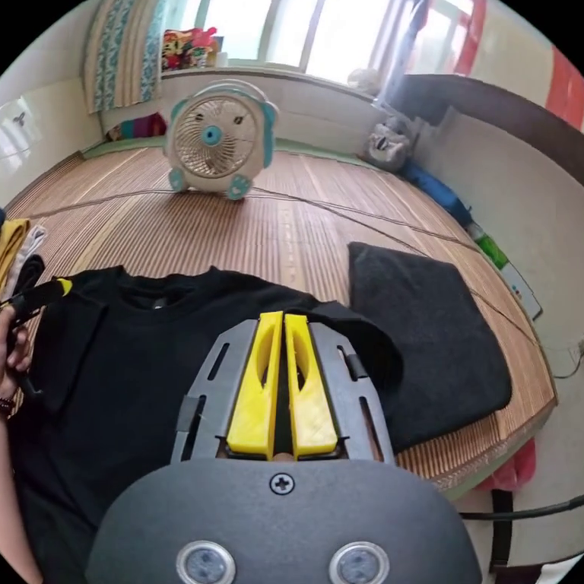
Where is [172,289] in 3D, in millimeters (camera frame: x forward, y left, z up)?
(311, 191, 9)

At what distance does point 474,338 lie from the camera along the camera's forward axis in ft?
1.073

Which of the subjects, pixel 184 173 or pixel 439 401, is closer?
pixel 439 401

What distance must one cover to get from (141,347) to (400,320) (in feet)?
1.312

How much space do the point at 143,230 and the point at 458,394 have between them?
2.292 ft

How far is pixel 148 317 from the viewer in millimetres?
283

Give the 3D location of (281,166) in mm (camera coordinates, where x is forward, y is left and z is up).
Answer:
(865, 44, 553)

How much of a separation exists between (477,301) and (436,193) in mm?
906

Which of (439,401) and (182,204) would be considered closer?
(439,401)

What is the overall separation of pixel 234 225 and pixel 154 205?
25.4 centimetres

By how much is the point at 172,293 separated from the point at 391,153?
1.517 metres

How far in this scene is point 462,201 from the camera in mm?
1054

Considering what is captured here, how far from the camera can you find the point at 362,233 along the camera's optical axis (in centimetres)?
55.7

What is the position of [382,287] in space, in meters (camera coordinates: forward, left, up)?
(0.353, -0.158, 0.010)

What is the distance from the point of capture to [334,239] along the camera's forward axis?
50.8cm

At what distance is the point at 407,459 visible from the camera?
0.210m

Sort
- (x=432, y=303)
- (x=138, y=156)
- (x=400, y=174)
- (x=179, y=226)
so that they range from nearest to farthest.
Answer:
(x=432, y=303)
(x=179, y=226)
(x=138, y=156)
(x=400, y=174)

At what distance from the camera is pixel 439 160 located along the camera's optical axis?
1194 millimetres

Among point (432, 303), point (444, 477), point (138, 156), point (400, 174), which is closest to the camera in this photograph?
point (444, 477)

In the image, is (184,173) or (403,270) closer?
(403,270)

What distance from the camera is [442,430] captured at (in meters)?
0.205

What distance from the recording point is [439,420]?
0.213 meters

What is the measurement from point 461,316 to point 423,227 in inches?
19.76
